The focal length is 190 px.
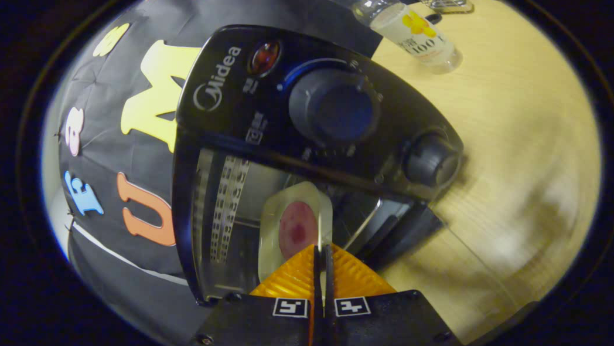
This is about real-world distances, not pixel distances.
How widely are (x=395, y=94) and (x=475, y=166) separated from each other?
0.398 feet

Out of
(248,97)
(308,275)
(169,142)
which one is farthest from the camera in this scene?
(169,142)

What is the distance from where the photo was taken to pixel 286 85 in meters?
0.068

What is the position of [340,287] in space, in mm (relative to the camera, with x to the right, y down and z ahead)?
(16, 66, 77)

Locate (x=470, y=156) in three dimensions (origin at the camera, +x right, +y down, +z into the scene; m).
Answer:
(0.153, -0.018, 0.127)

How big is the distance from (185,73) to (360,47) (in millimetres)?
489

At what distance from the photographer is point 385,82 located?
0.254ft

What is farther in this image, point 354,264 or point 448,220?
point 448,220

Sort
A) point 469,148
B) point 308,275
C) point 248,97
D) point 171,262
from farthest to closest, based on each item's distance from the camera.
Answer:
point 171,262, point 469,148, point 308,275, point 248,97

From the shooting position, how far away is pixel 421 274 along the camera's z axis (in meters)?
0.133

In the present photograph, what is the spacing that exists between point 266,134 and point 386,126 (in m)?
0.059

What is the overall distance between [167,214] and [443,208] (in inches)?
29.43

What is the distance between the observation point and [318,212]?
0.470ft

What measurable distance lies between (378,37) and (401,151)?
1.779 feet

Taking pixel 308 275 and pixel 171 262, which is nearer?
pixel 308 275

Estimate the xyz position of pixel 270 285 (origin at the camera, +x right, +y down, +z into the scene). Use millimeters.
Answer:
(-20, 66, 79)

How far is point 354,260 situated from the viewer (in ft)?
0.351

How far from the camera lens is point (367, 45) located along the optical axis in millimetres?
394

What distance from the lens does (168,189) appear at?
48.6cm

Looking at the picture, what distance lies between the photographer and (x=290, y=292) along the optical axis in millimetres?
74

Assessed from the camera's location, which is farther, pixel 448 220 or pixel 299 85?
pixel 448 220

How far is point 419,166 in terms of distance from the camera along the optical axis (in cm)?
9.4

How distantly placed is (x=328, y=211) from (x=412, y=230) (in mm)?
81
